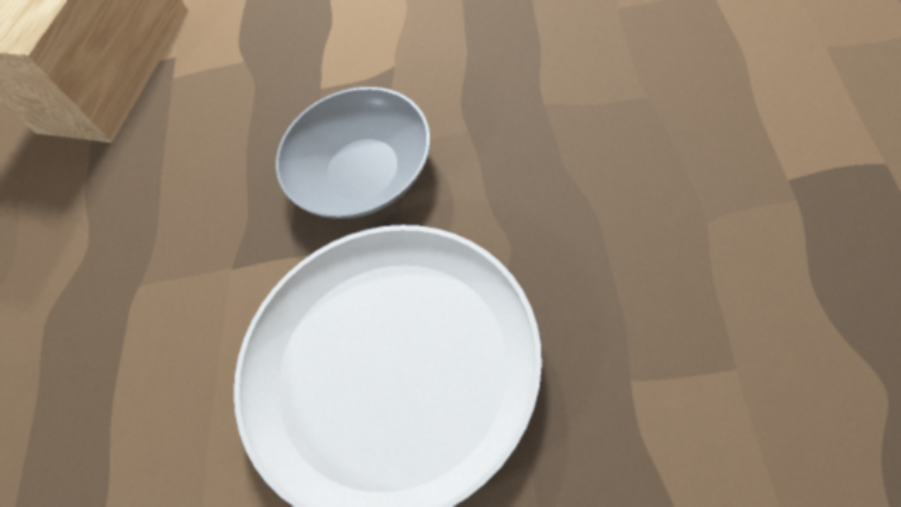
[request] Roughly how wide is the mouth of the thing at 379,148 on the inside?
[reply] around 8.1 cm
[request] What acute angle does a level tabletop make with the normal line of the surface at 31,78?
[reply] around 0°
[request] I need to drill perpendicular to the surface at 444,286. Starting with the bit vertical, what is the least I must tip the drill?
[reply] around 0°
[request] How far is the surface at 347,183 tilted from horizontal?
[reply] around 0°
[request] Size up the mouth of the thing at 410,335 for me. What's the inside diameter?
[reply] around 13.6 cm
